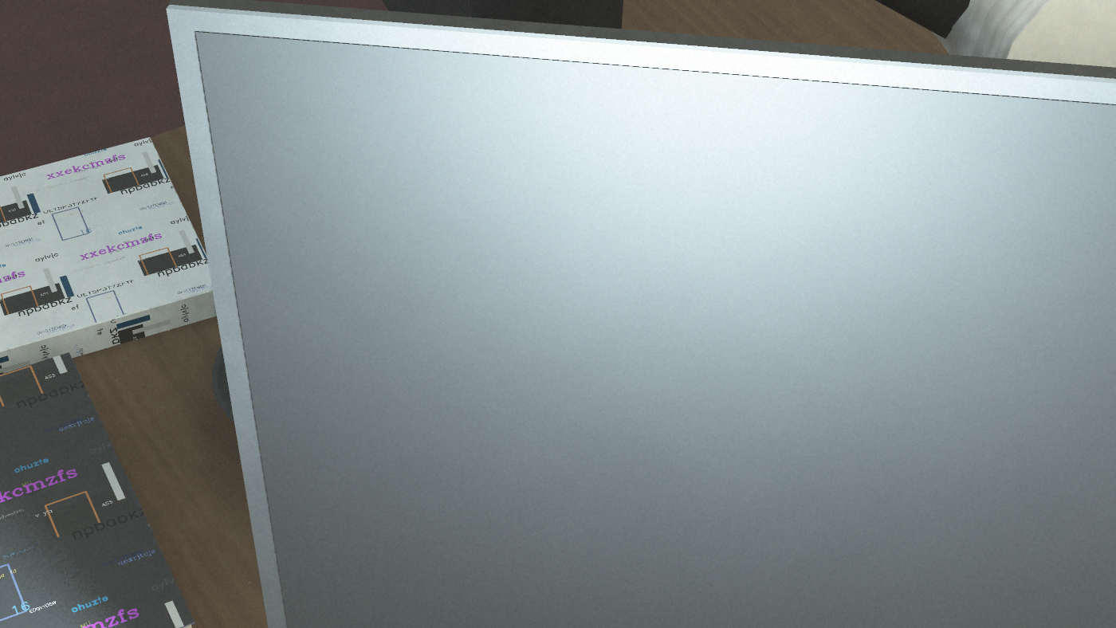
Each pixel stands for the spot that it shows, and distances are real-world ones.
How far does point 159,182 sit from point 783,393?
692 mm

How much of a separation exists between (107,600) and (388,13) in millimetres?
510

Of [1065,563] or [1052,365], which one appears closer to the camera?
[1052,365]

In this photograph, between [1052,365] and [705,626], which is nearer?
[1052,365]

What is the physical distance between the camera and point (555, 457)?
0.813 metres

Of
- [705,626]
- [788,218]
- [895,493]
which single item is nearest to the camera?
[788,218]

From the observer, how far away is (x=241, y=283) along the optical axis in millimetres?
775

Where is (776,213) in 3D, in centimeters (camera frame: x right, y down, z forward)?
(7.3, -3.4, 71.5)

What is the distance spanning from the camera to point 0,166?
7.782ft

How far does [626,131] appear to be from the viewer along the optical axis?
701mm

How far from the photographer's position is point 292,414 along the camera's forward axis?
32.21 inches

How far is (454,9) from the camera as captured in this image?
4.346ft

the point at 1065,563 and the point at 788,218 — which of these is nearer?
the point at 788,218

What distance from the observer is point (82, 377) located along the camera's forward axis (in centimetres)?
126.7

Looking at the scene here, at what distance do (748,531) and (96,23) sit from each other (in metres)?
1.906

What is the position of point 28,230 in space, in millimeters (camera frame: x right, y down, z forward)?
(-331, -52, 1332)

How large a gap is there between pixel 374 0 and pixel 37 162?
47.2cm

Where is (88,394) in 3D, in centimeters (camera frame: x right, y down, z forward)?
(-26.7, 4.6, 121.1)

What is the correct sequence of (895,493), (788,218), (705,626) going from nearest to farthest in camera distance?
(788,218)
(895,493)
(705,626)

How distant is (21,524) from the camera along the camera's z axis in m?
1.140

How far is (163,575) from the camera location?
1.112 metres

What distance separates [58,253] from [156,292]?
0.076 meters

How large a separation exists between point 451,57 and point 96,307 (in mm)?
641
